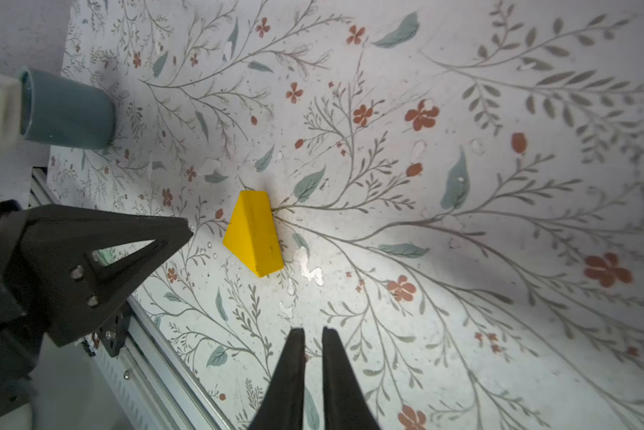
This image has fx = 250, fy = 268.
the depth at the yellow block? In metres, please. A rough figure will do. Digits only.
0.17
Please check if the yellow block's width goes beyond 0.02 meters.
yes
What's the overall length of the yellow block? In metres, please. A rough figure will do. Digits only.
0.05
